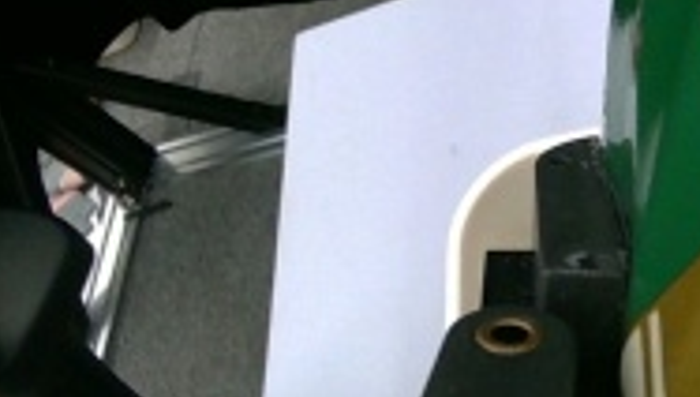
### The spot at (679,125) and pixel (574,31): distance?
27.3 cm or so.

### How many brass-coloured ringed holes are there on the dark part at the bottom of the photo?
There is one brass-coloured ringed hole.

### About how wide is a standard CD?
A standard CD is about 12 centimetres across.

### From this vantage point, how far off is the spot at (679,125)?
6.6 cm, roughly.

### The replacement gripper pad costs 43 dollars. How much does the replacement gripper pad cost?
The replacement gripper pad costs 43 dollars.

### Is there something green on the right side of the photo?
Yes, there is something green on the right side.

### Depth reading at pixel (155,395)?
It's about 129.0 cm away.

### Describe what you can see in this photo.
A large plain white panel or sheet fills the middle, with a curved cream-edged shape and black parts to its right. A grey textured surface with shiny metal-looking strips lies to the left, partly hidden by dark objects. Along the right edge there is something green with a yellowish-brown area below it.

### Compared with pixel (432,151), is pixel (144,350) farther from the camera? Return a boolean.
true

